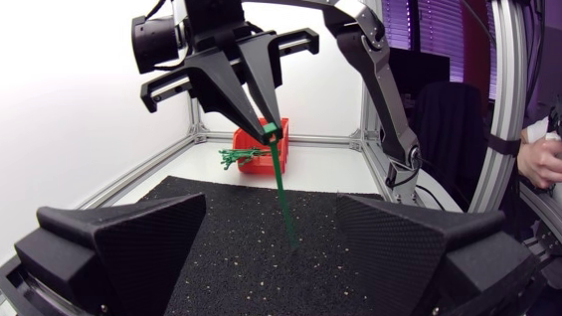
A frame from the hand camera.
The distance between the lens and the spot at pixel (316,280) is 12in.
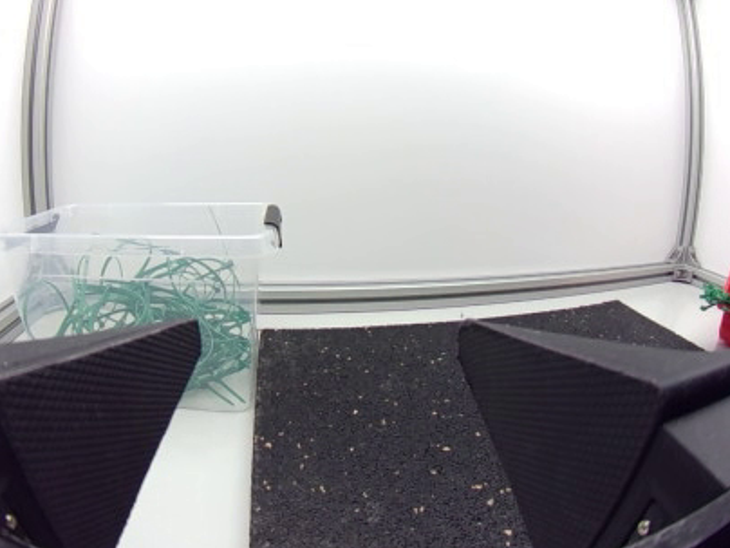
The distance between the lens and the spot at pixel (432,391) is 16in.
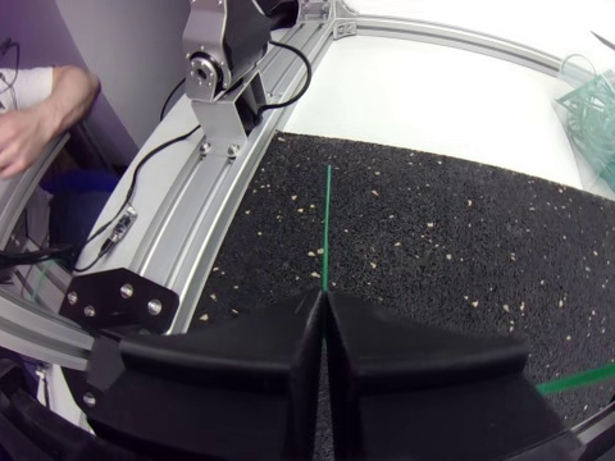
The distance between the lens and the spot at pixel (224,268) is 10in.
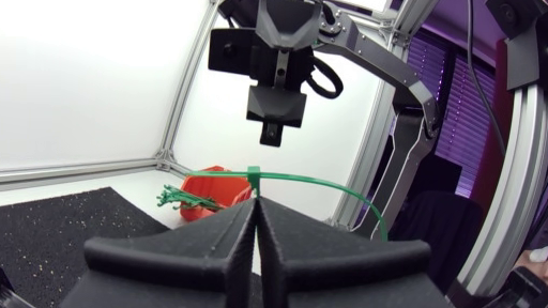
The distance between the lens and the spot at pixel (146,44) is 25in.
